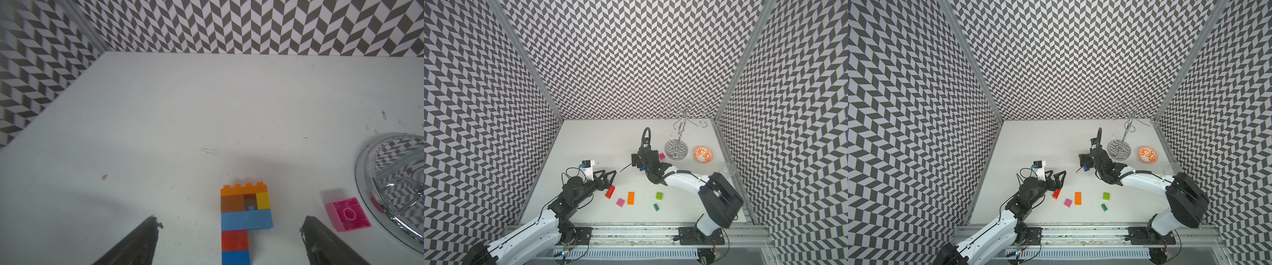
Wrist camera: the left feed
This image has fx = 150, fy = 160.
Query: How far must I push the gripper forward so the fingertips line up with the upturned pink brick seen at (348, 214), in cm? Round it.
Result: The upturned pink brick seen at (348, 214): 6 centimetres.
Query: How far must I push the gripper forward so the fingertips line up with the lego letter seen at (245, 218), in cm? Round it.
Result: The lego letter seen at (245, 218): 6 centimetres.
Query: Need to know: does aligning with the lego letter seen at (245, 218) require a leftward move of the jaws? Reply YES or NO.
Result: NO
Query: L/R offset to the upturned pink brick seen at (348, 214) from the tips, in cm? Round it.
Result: Best guess: 15 centimetres to the right.
